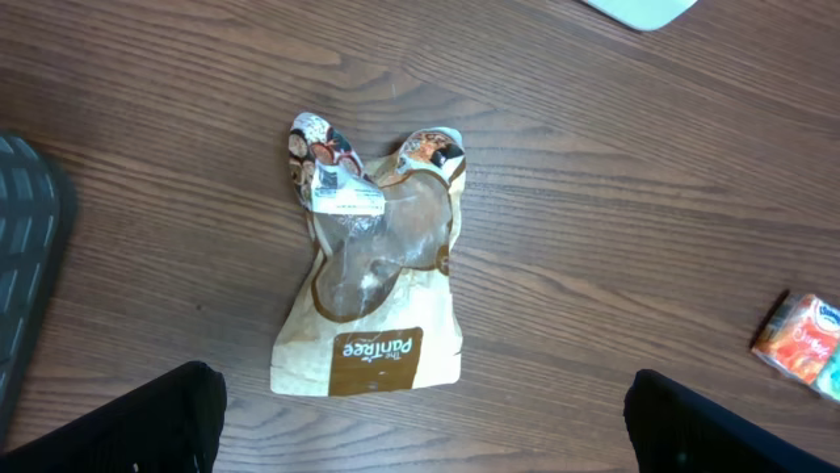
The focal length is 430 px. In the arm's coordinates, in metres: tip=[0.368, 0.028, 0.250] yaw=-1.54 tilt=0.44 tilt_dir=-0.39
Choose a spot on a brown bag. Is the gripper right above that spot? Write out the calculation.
Brown bag: at (374, 281)
Going straight down, the gripper lands at: (362, 267)
Offset right in the image ≈ 0.009 m
Offset up in the image ≈ -0.010 m
Image right, in the arm's axes = (cos(yaw), sin(yaw)) = (cos(-1.54), sin(-1.54)) = (0.031, -1.000)
Image up, in the arm's axes = (-sin(yaw), cos(yaw)) = (1.000, 0.031)
Move = offset right · image right + offset up · image up = 0.009 · (0.031, -1.000) + (-0.010) · (1.000, 0.031) = (-0.010, -0.009) m
Target = tip + move = (0.368, 0.028) + (-0.010, -0.009) = (0.358, 0.019) m
Distance to move = √((-0.010)² + (-0.009)²) = 0.013 m
Lined up (within 0.02 m)? 0.013 < 0.02, so yes
